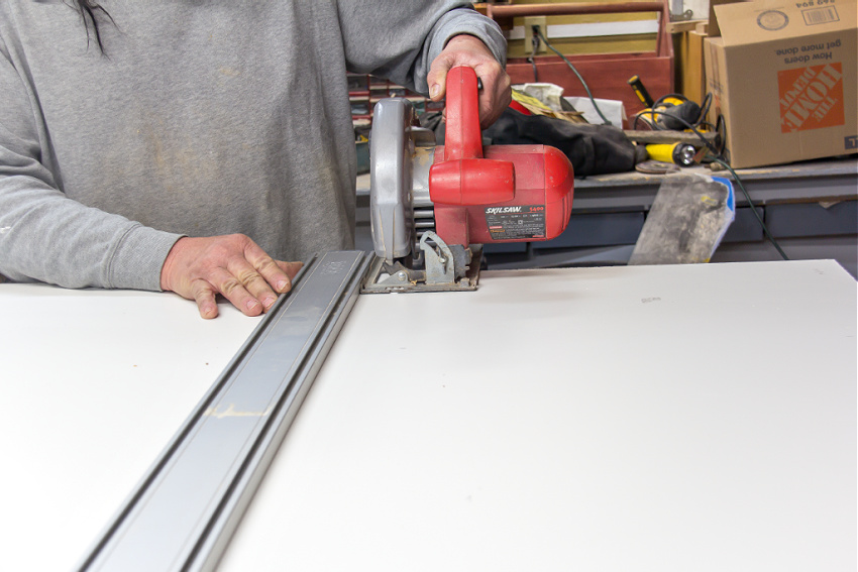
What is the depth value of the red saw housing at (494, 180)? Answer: 94.5 cm
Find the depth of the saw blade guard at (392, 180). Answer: 98.8 cm
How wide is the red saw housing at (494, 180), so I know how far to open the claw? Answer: 14.3 cm
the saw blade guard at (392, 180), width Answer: 4.1 cm
